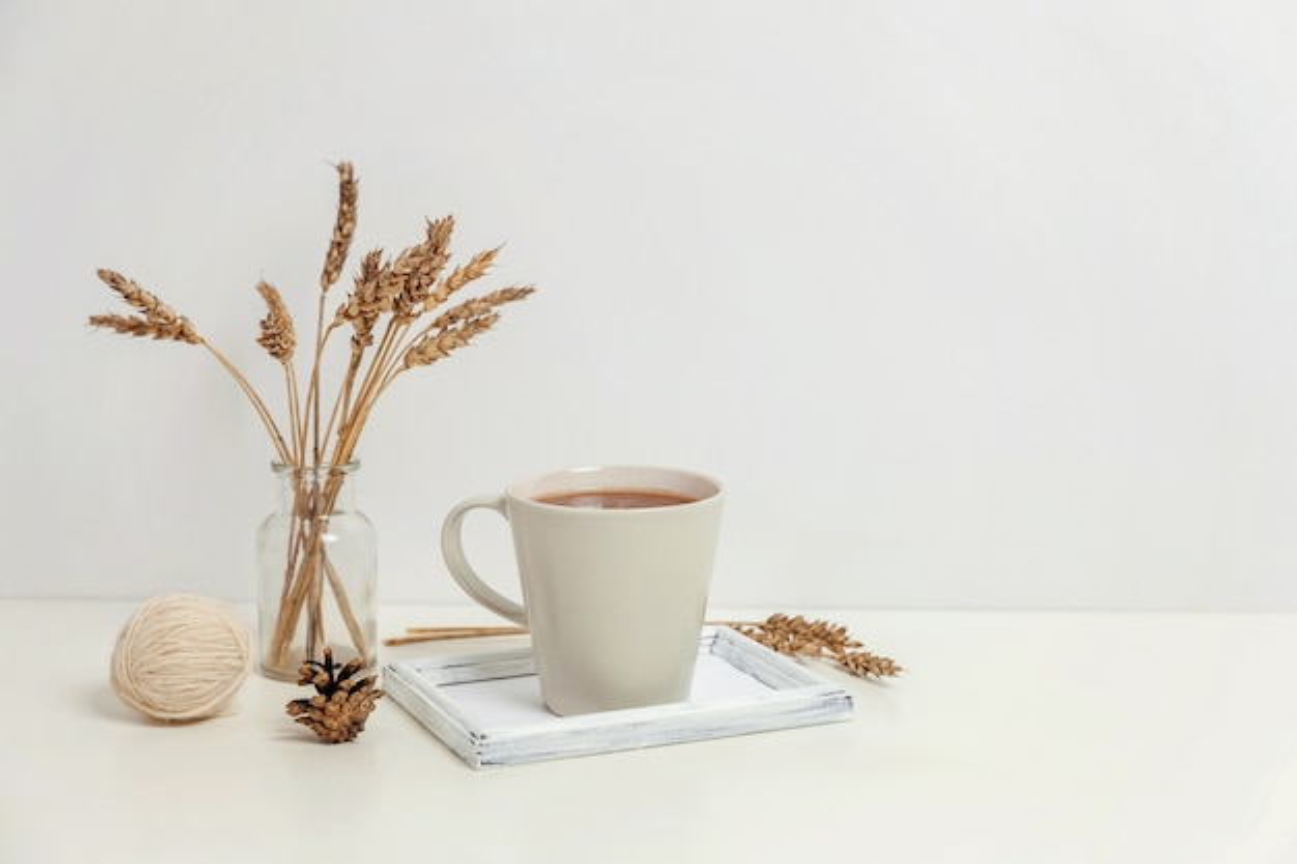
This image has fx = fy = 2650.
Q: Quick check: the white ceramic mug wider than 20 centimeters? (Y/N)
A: N
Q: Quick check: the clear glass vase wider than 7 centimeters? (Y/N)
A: N
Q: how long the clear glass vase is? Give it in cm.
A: 9.3
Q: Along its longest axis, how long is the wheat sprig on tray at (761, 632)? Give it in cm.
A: 23.0
